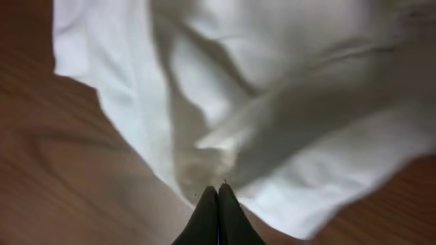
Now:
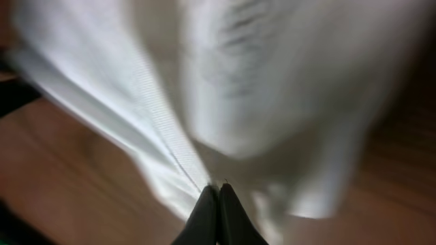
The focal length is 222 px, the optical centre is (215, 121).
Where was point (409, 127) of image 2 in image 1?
[405, 216]
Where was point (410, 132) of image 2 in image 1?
[405, 219]
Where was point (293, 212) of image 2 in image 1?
out of view
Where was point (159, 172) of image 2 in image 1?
hidden
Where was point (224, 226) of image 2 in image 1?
on the gripper
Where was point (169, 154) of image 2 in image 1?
hidden
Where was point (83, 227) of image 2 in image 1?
out of view
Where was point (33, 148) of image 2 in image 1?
[48, 184]
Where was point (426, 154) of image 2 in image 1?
[412, 233]
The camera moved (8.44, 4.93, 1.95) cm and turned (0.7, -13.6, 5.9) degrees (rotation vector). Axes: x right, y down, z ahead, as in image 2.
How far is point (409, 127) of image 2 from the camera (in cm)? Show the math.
Same point in image 1: (405, 216)
Lens distortion: small
With the camera's turn undone = (405, 216) rotated by (-0.7, 13.6, -5.9) degrees = (537, 219)
Disparity in x = 537 - 409 = 128 px
Pixels from centre = 537 - 215 = 322 px
Depth = (focal length · move right - pixels from centre · move ahead) / disparity = (222 · 8.44 - 322 · 1.95) / 128 = (1873.68 - 627.9) / 128 = 1245.78 / 128 = 9.7 cm
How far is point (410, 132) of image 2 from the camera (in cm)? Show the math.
Same point in image 1: (405, 219)
Lens distortion: small
With the camera's turn undone = (405, 219) rotated by (-0.7, 13.6, -5.9) degrees = (538, 223)
Disparity in x = 538 - 410 = 128 px
Pixels from centre = 538 - 215 = 323 px
Depth = (focal length · move right - pixels from centre · move ahead) / disparity = (222 · 8.44 - 323 · 1.95) / 128 = (1873.68 - 629.85) / 128 = 1243.83 / 128 = 9.7 cm
